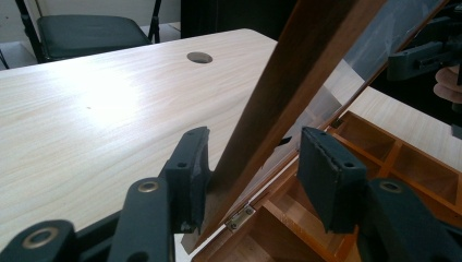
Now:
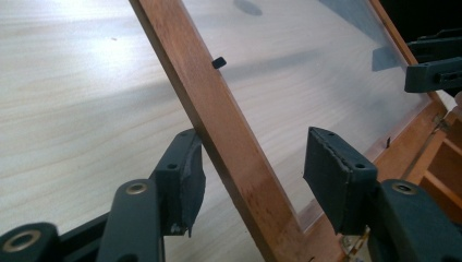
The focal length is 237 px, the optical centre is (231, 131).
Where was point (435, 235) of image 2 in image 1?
on the gripper
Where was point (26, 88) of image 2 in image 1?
[26, 156]
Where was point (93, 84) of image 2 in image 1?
[73, 145]
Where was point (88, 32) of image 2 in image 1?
[69, 106]
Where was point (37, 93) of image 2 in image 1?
[34, 158]
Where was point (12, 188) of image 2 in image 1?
[20, 224]
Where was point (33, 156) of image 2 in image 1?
[33, 201]
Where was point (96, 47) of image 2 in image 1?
[75, 117]
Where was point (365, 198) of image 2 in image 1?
on the gripper
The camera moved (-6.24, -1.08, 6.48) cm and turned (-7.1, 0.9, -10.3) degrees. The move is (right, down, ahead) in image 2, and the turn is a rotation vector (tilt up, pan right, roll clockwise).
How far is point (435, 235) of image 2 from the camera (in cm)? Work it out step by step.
In image 1: it moves with the camera, so can't triangulate
Estimated depth: about 4.8 cm
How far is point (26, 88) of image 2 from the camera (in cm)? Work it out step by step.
In image 1: (26, 156)
Lens distortion: small
With the camera's turn undone = (26, 156) rotated by (7.1, -0.9, 10.3) degrees = (20, 89)
Parallax in x = 20 - 26 = -6 px, too small to triangulate
Estimated depth: about 15.8 cm
